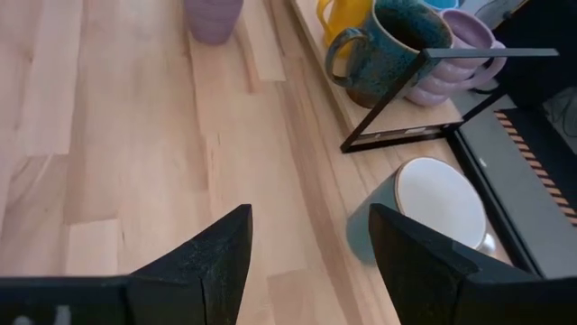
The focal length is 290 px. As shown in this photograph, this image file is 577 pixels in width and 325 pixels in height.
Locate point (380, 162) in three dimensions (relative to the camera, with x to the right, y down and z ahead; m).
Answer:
(0.137, -0.002, 0.422)

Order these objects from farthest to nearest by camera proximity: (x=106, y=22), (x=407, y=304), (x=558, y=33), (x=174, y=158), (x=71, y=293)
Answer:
(x=558, y=33)
(x=106, y=22)
(x=174, y=158)
(x=407, y=304)
(x=71, y=293)

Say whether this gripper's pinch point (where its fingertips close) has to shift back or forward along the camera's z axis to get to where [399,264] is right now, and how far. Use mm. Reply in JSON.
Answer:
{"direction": "back", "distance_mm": 26}

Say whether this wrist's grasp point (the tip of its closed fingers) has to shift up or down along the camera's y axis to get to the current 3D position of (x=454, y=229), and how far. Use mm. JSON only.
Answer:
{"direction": "down", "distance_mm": 39}

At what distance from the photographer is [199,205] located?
0.322 meters

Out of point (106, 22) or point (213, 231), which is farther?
point (106, 22)

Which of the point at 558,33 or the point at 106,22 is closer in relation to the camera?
the point at 106,22

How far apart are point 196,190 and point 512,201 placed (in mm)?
468

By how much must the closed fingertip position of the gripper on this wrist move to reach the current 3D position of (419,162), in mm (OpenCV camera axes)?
(117, -21, 169)

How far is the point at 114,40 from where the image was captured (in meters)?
0.398

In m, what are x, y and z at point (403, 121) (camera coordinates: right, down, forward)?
(0.164, -0.060, 0.409)

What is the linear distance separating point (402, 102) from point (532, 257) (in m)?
0.274

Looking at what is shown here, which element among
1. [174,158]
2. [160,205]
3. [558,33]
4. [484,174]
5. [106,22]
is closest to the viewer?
[160,205]

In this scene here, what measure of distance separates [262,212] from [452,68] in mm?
294

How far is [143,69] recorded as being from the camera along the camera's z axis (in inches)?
15.25

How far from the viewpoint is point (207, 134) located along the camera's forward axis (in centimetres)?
36.7

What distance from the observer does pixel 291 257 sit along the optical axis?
323 millimetres

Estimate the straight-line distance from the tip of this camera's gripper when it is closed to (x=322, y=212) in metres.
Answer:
0.255

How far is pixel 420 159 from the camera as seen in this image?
27.9cm

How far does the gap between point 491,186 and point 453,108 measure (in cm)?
13.0

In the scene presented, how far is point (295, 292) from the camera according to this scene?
0.307 m

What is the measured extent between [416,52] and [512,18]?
2436mm

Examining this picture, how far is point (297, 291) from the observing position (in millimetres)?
308

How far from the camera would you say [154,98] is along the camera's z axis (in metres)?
0.371

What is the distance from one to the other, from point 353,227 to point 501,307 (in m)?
0.293

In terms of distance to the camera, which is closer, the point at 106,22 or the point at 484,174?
the point at 106,22

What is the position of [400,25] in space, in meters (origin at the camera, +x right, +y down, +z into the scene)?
(0.143, -0.173, 0.363)
